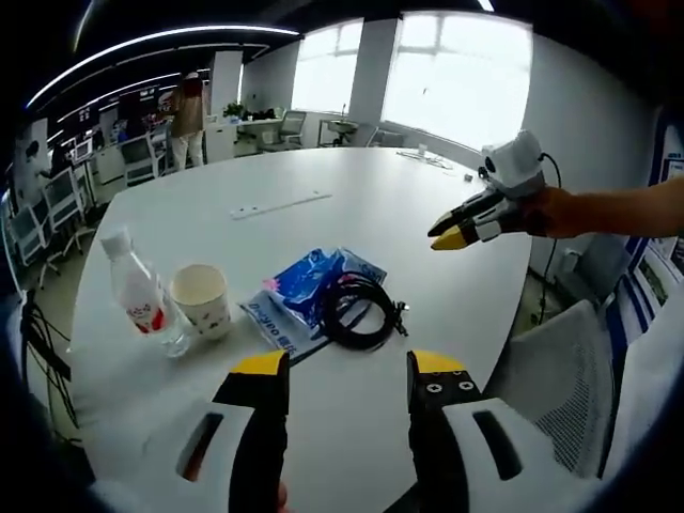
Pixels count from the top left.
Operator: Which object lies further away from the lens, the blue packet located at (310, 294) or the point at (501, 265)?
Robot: The point at (501, 265)
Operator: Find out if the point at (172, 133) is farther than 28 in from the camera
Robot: Yes
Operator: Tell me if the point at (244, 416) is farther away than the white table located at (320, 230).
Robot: No
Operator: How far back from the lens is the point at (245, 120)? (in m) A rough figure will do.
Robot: 2.76 m
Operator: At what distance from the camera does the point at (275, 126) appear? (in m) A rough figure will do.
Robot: 3.02 m
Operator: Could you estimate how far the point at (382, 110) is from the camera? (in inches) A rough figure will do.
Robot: 100 in
